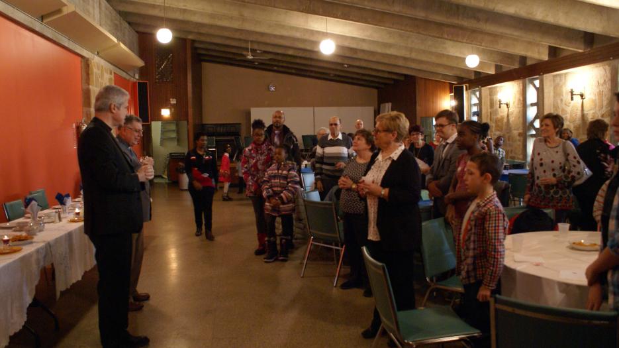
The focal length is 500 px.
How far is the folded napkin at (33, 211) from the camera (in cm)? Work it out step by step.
Edges: (29, 203), (37, 220)
Physical size: about 15.2 cm
Size in the image = sqrt((37 - 29)^2 + (220 - 203)^2) = 19 px
Distance from the camera = focal length * physical size / size in the image = 500 * 15.2 / 19 = 400.0 cm
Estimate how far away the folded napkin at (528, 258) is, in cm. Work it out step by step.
Edges: (513, 257), (543, 259)
Physical size: about 16.5 cm
Size in the image = sqrt((543 - 513)^2 + (259 - 257)^2) = 30 px
Distance from the camera = focal length * physical size / size in the image = 500 * 16.5 / 30 = 275.0 cm
